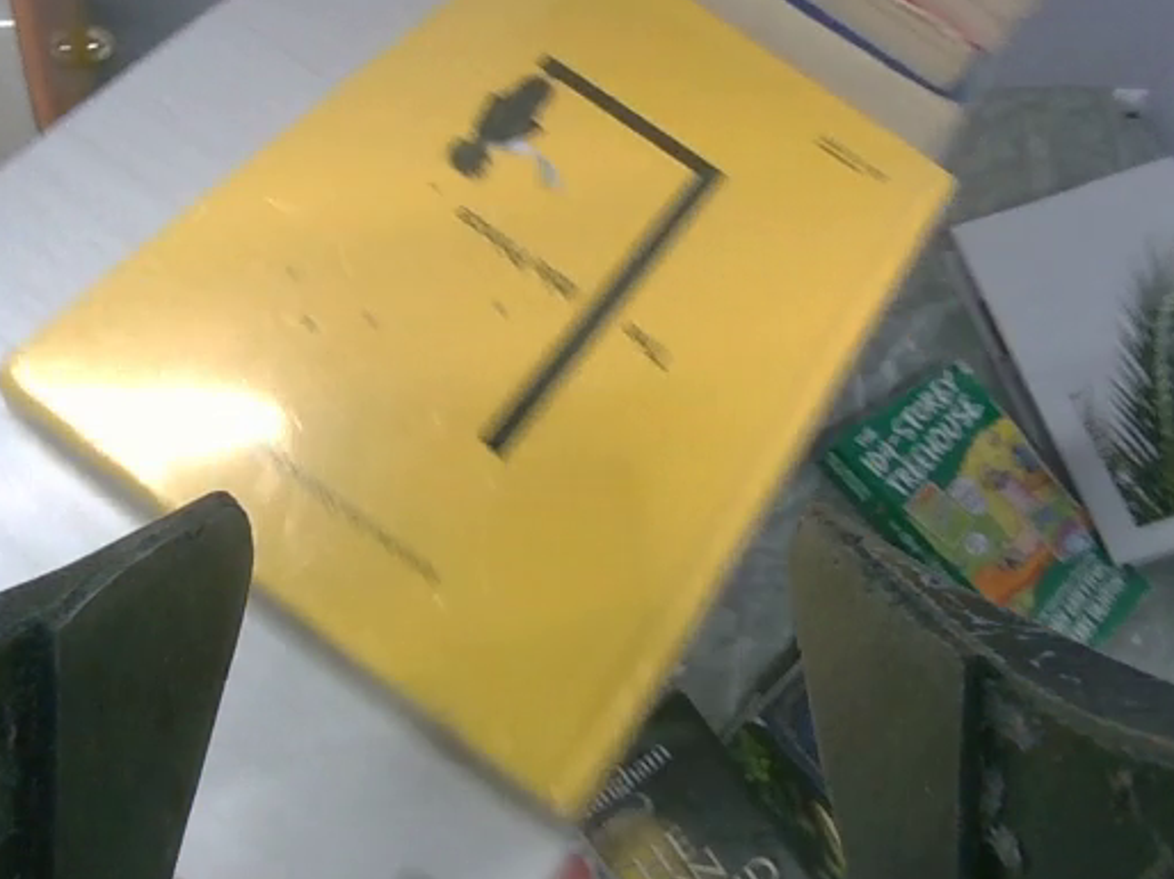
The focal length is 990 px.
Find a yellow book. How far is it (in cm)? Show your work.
Pixel: (483, 336)
Edges: (261, 152), (764, 501)
Size in the image = sqrt((764 - 261)^2 + (501 - 152)^2) = 612 px
Physical size: about 14.7 cm
Depth = focal length * physical size / size in the image = 990 * 14.7 / 612 = 23.8 cm
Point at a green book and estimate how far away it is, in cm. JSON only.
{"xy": [939, 469], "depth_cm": 65.3}
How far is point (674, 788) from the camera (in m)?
0.51
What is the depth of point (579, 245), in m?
0.25
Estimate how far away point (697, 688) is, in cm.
58.0
